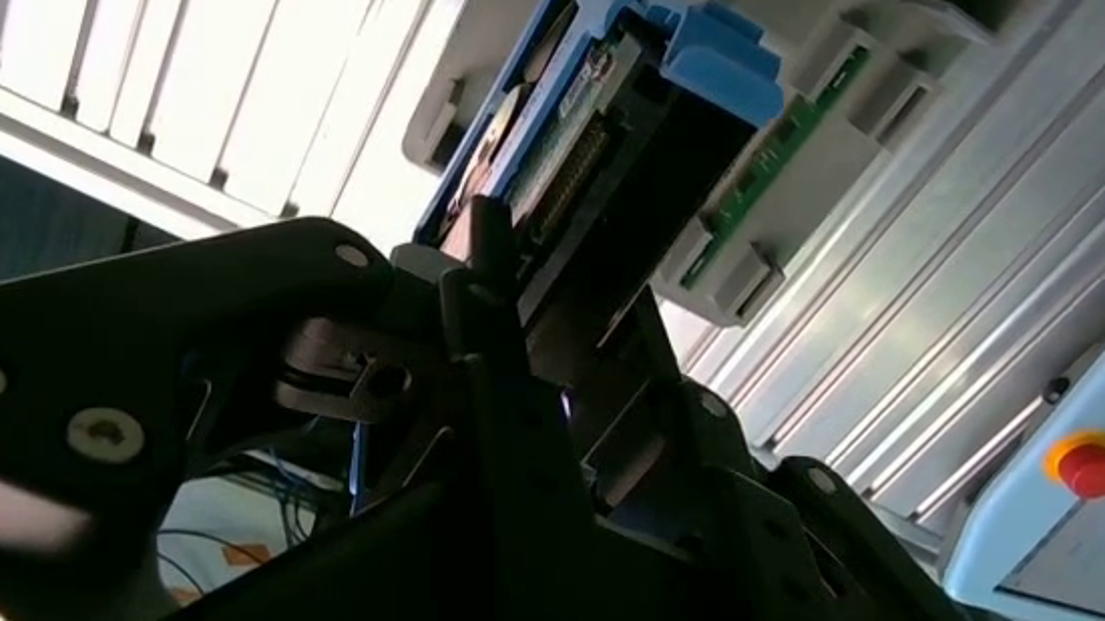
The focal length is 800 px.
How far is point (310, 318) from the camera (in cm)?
10.4
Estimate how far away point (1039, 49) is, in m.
0.368
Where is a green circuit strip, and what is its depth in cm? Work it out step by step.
Position in the image: (790, 133)
Edge pixels: (710, 237), (858, 46)
Apparent size = √((858 − 710)² + (237 − 46)²) = 242 px
Real size ≈ 10.5 cm
Distance from the camera = focal length × real size ÷ apparent size = 800 × 10.5 ÷ 242 = 34.7 cm
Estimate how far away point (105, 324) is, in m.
0.082
